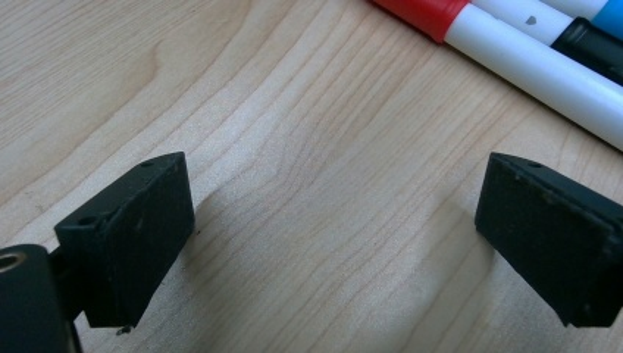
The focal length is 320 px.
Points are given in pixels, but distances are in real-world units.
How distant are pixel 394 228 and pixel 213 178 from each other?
5.9 centimetres

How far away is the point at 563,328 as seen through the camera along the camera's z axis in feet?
0.282

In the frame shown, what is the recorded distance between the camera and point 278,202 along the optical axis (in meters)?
0.100

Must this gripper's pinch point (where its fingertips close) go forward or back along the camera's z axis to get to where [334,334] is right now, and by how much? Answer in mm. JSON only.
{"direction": "back", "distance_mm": 26}

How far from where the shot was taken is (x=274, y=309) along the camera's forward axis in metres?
0.088

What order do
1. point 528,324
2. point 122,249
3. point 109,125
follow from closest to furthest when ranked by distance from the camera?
point 122,249, point 528,324, point 109,125

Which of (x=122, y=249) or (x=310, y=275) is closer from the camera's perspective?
(x=122, y=249)

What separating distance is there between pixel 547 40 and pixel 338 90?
7.5cm

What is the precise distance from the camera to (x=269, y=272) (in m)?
0.091

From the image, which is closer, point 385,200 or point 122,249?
point 122,249

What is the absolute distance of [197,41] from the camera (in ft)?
0.413

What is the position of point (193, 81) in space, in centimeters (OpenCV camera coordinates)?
(-4.4, -3.5, 11.8)

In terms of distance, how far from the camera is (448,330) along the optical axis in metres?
0.086

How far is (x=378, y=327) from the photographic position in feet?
0.282

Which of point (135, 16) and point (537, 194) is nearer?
point (537, 194)

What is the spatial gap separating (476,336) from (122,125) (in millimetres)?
128

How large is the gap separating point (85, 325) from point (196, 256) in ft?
0.101

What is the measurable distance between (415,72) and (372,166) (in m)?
0.044

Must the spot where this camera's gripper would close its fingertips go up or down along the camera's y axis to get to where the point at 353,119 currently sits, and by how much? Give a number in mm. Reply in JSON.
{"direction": "up", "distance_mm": 22}

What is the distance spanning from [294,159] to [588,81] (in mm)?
97

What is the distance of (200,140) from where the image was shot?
108 millimetres

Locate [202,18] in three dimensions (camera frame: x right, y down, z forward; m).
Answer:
(-0.045, -0.065, 0.131)

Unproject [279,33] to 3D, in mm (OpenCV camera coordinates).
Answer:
(-13, -58, 128)

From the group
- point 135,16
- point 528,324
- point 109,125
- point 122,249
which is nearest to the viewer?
point 122,249

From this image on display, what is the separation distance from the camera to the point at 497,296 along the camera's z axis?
89 millimetres

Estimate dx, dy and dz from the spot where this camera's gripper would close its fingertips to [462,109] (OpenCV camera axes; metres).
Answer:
(0.044, -0.026, 0.002)

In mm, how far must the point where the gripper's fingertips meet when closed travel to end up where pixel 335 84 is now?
37
